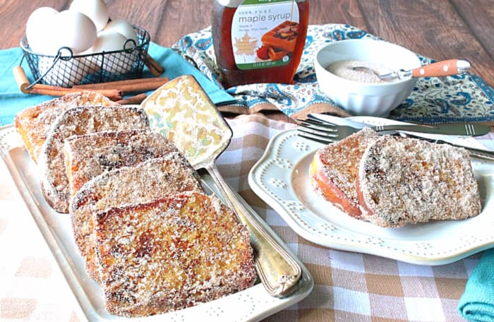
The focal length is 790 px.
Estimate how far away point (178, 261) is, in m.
0.57
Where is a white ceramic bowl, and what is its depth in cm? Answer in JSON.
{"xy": [362, 90], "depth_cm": 78.2}
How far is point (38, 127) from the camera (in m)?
0.69
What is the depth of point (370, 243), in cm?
60.6
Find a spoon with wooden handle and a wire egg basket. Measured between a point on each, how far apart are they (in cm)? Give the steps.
Spoon with wooden handle: at (423, 70), depth ≈ 78.1 cm
Wire egg basket: at (88, 64), depth ≈ 84.6 cm
Offset in the image plane ≈ 34.3 cm
Depth offset = 84.6 - 78.1 = 6.5 cm
Total distance = √(offset in the image plane² + depth offset²) = √(34.3² + 6.5²) = 34.9 cm
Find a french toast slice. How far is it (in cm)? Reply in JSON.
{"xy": [171, 254], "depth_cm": 57.1}
